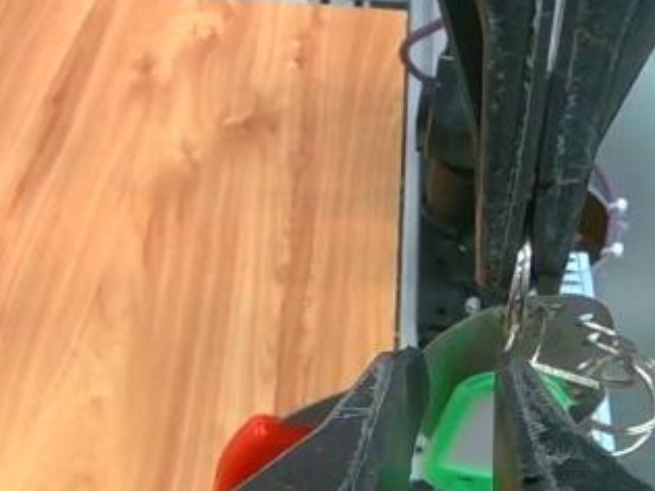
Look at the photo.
Give me the depth of the point at column 643, row 36. In cm, please. Answer in JSON.
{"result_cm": 13.2}

Give me the depth of the point at column 421, row 96. In cm, please. Answer in JSON.
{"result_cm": 70.4}

Give me the depth of the point at column 352, row 42. In cm, please. Answer in JSON.
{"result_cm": 75.6}

Give me the depth of the point at column 383, row 132. In cm, please. Answer in JSON.
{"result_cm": 68.6}

Give me the depth of the point at column 171, row 165. In cm, please. Answer in JSON.
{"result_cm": 66.0}

Give me the depth of the point at column 25, row 298. In cm, please. Answer in JSON.
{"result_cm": 58.4}

If I drew a straight line from the point at column 25, row 298 to the point at column 421, row 96, how long would it be? In cm, please. Answer in JSON.
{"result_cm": 32.1}

What's the spatial distance between the point at column 383, row 132 and the point at column 352, row 42? In cm, please. Answer in JSON.
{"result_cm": 11.1}

